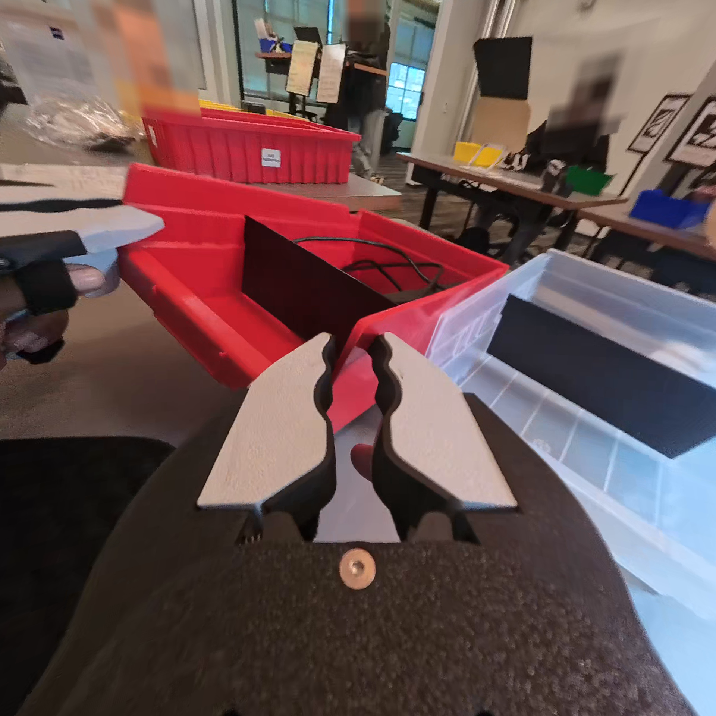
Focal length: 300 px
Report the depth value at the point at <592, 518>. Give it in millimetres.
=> 186 mm.
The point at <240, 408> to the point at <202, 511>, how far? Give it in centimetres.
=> 3.1 cm.
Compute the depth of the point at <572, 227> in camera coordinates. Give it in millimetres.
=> 1627 mm.
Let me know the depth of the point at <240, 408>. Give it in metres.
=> 0.087 m.
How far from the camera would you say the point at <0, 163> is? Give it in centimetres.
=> 50.3 cm.
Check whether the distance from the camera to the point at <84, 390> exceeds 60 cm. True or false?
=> False.
